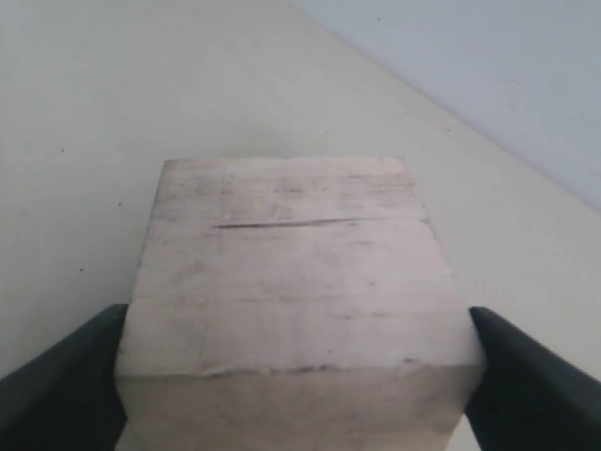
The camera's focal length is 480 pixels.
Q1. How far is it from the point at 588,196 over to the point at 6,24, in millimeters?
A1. Around 490 mm

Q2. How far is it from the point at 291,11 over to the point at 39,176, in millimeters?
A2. Around 306 mm

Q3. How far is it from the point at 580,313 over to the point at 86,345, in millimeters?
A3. Around 205 mm

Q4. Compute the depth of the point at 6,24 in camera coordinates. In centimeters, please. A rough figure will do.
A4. Around 44 cm

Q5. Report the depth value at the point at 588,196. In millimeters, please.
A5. Around 251 mm

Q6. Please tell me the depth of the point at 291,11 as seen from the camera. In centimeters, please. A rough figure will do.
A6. Around 48 cm

